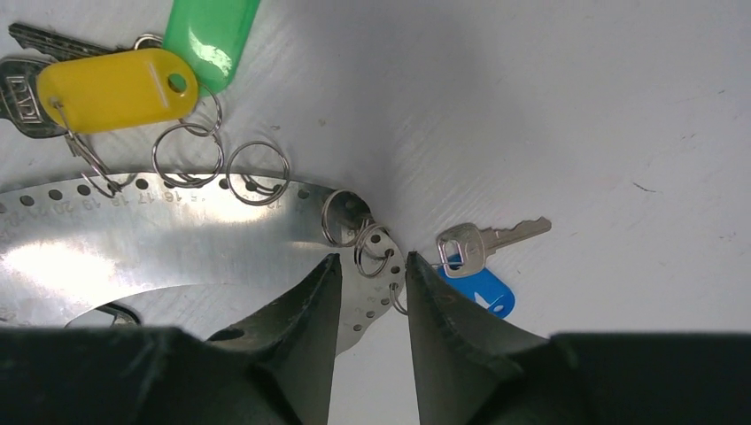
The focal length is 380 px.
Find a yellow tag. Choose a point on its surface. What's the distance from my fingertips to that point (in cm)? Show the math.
Where the fingertips would meet: at (372, 261), depth ≈ 14.9 cm
Yellow tag: at (128, 88), depth ≈ 12.2 cm
Forward = object depth - fingertip depth = 12.2 - 14.9 = -2.7 cm
Right of the fingertips ≈ -7.9 cm
Down from the fingertips ≈ -5.9 cm
Distance = sqrt(forward^2 + right^2 + down^2) = sqrt((-2.7)^2 + (-7.9)^2 + (-5.9)^2) = 10.2 cm
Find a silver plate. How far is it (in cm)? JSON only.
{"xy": [95, 250], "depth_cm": 15.1}
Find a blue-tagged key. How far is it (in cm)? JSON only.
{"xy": [481, 287], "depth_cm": 18.2}
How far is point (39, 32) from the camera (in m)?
0.117
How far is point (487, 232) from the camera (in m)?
0.171
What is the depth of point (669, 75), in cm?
15.0
